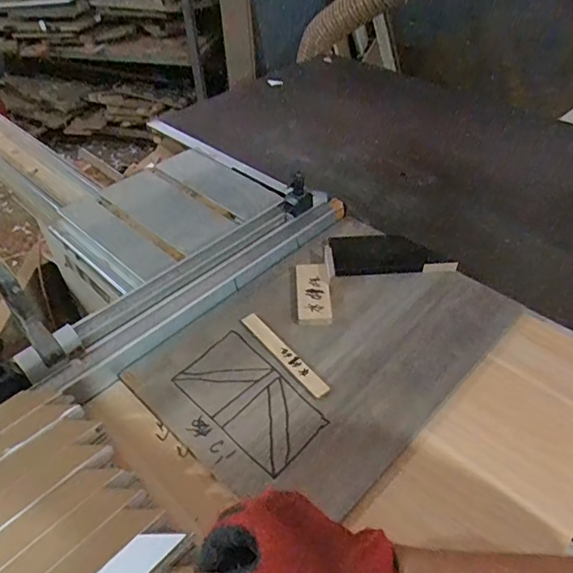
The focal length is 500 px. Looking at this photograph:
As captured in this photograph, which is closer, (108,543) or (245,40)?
(108,543)

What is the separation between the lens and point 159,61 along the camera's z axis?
2596mm

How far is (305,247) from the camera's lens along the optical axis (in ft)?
2.925

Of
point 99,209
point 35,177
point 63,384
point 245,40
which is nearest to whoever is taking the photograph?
point 63,384

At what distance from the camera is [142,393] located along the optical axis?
69.4 centimetres

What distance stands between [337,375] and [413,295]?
0.646 ft

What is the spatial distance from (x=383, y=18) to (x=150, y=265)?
2.195 meters

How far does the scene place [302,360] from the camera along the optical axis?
710mm

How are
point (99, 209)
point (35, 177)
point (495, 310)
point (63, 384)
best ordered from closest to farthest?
point (63, 384)
point (495, 310)
point (99, 209)
point (35, 177)

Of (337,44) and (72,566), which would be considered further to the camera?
(337,44)

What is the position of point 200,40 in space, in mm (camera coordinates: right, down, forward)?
(-413, -1182, 2420)

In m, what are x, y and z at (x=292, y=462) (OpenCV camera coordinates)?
(0.007, 0.216, 0.619)

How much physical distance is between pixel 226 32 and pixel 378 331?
2089mm

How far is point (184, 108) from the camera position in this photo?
8.922ft

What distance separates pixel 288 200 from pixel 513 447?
52.5 centimetres

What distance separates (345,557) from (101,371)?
441mm

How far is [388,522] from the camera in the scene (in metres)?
0.571

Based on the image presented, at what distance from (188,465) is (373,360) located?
0.925ft

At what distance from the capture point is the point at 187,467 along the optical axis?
2.035 ft

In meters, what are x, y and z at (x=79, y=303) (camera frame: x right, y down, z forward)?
(-0.678, 0.057, 1.654)

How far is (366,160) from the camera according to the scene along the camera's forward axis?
1.255 m

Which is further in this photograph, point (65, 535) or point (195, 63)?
point (195, 63)

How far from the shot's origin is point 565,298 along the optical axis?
3.717ft
